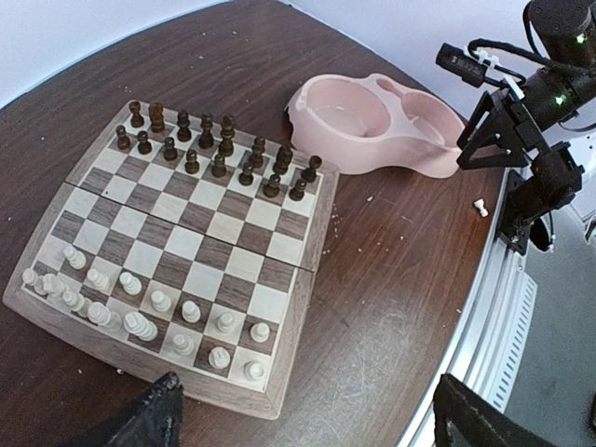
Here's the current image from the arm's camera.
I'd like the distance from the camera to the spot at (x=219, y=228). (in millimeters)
294 mm from the camera.
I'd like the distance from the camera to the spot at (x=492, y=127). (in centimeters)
Somewhere near 26.1 cm.
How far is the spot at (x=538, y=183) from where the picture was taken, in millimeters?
Maybe 405 mm.
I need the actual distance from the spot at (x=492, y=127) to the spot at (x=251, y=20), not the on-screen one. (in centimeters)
It comes to 52.6 cm.
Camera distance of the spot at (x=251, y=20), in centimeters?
Its depth is about 54.0 cm.
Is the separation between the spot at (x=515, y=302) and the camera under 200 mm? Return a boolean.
false
